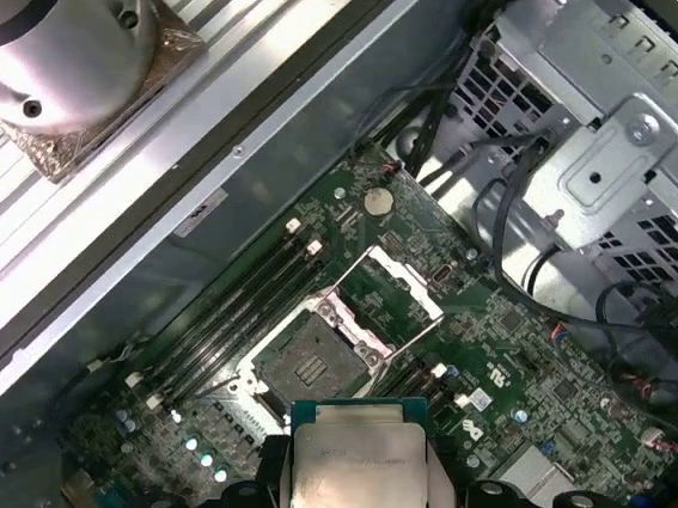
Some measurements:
Input: In this picture, how far from the camera is the point at (301, 383)?
Output: That's 318 millimeters.
Input: In this picture, how far from the camera is the cpu seen at (356, 482)?
Output: That's 149 millimeters.
Input: In this picture, how far from the camera is the point at (603, 83)?
Output: That's 259 millimeters.
Input: In this picture, how far from the camera is the point at (599, 403)?
Output: That's 319 millimeters.
Input: In this picture, how far from the camera is the point at (599, 2)?
Output: That's 264 millimeters.
Input: In this picture, how far from the camera is the point at (426, 244)?
Output: That's 332 millimeters.
Input: Estimate the distance that separates the point at (544, 177) and the point at (426, 244).
Output: ~98 millimeters
Input: Which sits closer to the camera, the point at (395, 287) or the point at (544, 177), in this frame?
Output: the point at (544, 177)
